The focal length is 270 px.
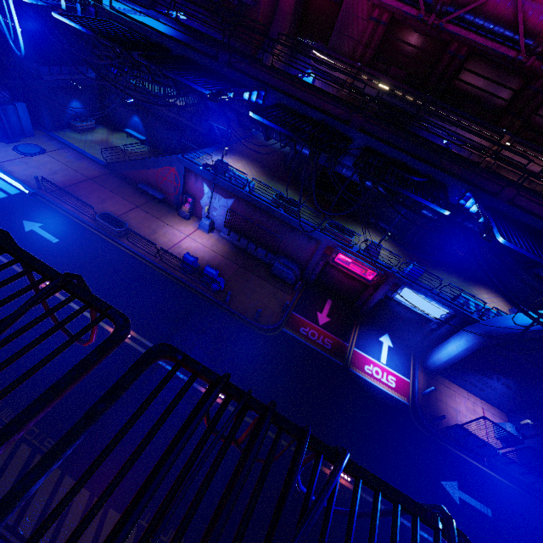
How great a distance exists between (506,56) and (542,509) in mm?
24891

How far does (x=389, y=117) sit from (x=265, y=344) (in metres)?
17.9

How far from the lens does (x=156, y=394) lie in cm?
209

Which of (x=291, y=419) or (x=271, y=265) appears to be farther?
(x=271, y=265)

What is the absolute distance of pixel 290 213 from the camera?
789 inches

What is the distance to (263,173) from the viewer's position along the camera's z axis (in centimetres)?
2389

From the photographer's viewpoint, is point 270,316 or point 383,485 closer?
point 383,485

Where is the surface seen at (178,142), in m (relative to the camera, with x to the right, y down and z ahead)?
(-9.44, -13.14, 27.58)

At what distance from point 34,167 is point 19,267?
35.9 feet

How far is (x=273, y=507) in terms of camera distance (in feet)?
39.2

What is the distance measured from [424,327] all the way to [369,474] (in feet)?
71.3

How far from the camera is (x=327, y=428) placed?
15.0m

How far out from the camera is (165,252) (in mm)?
18531

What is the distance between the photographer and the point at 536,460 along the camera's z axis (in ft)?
49.1

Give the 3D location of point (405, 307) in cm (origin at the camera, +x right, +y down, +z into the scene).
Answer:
(1024, 276, 2081)

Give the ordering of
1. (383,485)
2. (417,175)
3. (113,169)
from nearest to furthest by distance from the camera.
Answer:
1. (383,485)
2. (417,175)
3. (113,169)

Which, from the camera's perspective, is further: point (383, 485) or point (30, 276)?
point (30, 276)

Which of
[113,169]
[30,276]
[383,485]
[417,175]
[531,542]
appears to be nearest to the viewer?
[383,485]

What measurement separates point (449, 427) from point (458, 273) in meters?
11.7

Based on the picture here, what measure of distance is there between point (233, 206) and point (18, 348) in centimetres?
1531

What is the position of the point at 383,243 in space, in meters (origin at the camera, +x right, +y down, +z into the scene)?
(9.08, -2.29, 21.92)

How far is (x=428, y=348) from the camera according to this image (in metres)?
21.3

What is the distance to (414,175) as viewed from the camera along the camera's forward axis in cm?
866
